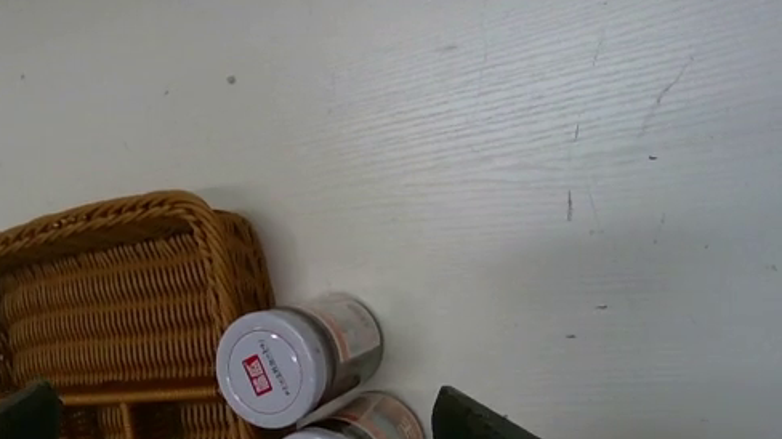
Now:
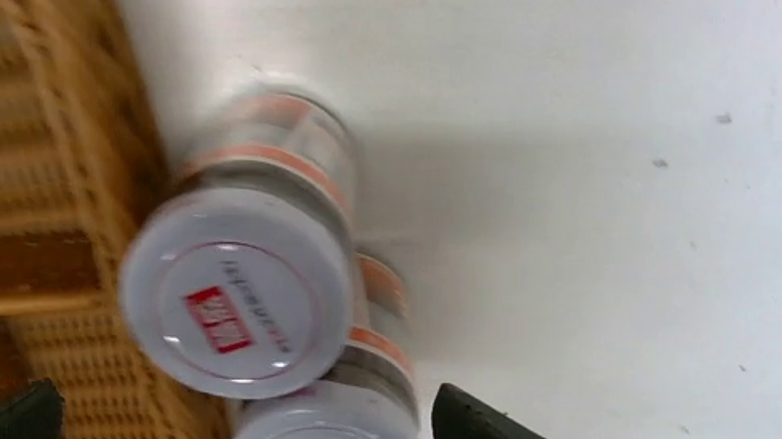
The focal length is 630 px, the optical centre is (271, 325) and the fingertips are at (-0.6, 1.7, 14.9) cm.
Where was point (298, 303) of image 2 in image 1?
[292, 364]
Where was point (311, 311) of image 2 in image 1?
[299, 371]
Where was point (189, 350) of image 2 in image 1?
[243, 393]
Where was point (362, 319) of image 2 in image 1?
[362, 414]
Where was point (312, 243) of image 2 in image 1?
[298, 331]
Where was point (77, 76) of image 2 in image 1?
[222, 270]
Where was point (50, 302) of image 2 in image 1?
[195, 391]
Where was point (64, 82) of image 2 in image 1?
[217, 273]
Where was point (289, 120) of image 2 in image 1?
[331, 301]
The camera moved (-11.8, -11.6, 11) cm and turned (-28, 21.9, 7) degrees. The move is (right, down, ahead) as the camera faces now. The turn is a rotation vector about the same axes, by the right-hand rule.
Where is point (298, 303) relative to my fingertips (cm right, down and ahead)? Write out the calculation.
Same point in image 1: (292, 364)
Lens distortion: small
Without the rotation = (292, 364) rotated by (28, -21.9, -7) degrees = (10, 40)
Parallax in x = 10 - 298 = -288 px
Pixels from centre = 10 - 271 = -261 px
Depth = (focal length · move right - pixels from centre · move ahead) / parallax = (630 · (-11.8) - (-261) · 11) / (-288) = (-7434 - (-2871)) / (-288) = -4563 / (-288) = 15.8 cm
Right of the camera = (x - centre x) · depth / focal length = (298 - 271) · 15.8 / 630 = 0.7 cm
Down from the camera = (y - centre y) · depth / focal length = (303 - 325) · 15.8 / 630 = -0.6 cm
From the fingertips = (right, down, depth) - fingertips = (0.7, -0.6, 15.8) - (-0.6, 1.7, 14.9) = (1.3, -2.3, 0.9) cm
Would closing now pinch that exact spot? no
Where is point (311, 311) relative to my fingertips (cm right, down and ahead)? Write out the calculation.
Same point in image 1: (299, 371)
Lens distortion: small
Without the rotation = (299, 371) rotated by (28, -21.9, -7) degrees = (20, 48)
Parallax in x = 20 - 311 = -291 px
Pixels from centre = 20 - 271 = -251 px
Depth = (focal length · move right - pixels from centre · move ahead) / parallax = (630 · (-11.8) - (-251) · 11) / (-291) = (-7434 - (-2761)) / (-291) = -4673 / (-291) = 16.1 cm
Right of the camera = (x - centre x) · depth / focal length = (311 - 271) · 16.1 / 630 = 1.0 cm
Down from the camera = (y - centre y) · depth / focal length = (311 - 325) · 16.1 / 630 = -0.4 cm
From the fingertips = (right, down, depth) - fingertips = (1.0, -0.4, 16.1) - (-0.6, 1.7, 14.9) = (1.6, -2.1, 1.2) cm
Would closing now pinch that exact spot? no
